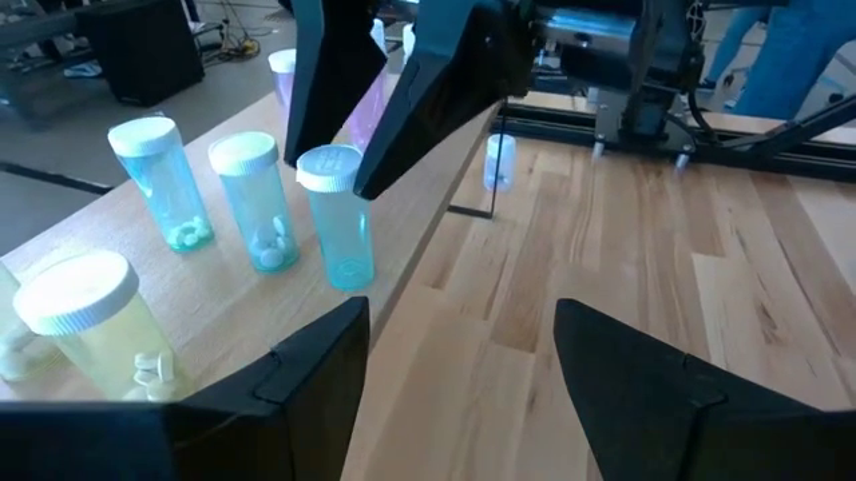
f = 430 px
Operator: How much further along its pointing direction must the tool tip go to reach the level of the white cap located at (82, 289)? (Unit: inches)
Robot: 0.2 inches.
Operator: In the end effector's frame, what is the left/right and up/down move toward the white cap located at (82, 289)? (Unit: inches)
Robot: Left by 4.0 inches, up by 0.2 inches.
